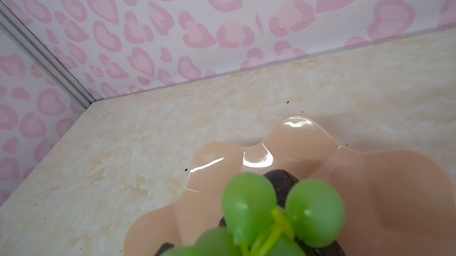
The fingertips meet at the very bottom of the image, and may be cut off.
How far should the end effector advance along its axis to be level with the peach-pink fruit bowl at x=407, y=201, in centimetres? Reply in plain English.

Looking down the gripper's axis, the fingertips are behind the peach-pink fruit bowl at x=407, y=201 by 5.1 centimetres.

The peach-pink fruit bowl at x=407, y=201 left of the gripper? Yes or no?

no

